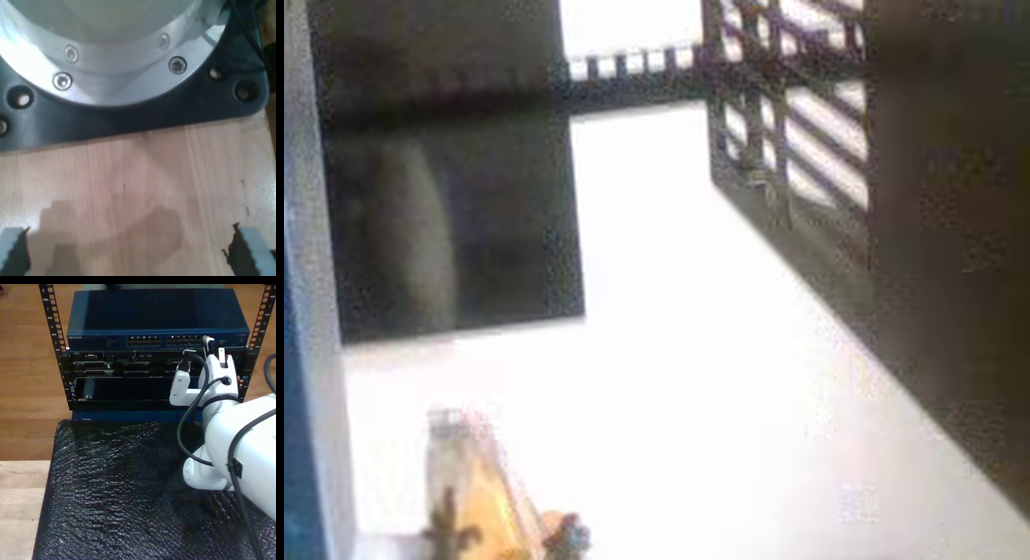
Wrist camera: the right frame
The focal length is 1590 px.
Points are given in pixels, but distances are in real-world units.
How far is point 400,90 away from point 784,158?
1.259 feet

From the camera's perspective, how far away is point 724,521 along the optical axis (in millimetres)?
3065

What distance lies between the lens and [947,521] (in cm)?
318.1

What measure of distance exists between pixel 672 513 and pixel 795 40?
2.590 metres

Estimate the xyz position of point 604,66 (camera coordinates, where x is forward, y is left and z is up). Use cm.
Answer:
(90.1, 2.9, 12.1)

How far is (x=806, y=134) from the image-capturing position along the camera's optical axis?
0.498m

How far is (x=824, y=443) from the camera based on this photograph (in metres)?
3.043

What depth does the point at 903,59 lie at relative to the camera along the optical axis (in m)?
0.405

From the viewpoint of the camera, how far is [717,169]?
62.6 centimetres

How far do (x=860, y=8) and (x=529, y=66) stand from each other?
459 millimetres

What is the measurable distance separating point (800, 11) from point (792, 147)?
49mm

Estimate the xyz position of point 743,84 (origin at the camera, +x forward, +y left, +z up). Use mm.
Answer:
(571, -31, 70)

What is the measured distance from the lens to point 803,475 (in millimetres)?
3062

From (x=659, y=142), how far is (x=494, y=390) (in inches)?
21.28

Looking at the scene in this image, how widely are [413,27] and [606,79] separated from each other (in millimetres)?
118

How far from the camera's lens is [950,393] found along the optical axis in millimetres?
402

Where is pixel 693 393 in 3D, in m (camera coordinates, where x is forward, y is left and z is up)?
(2.951, -0.067, -0.209)

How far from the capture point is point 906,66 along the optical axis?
403 mm
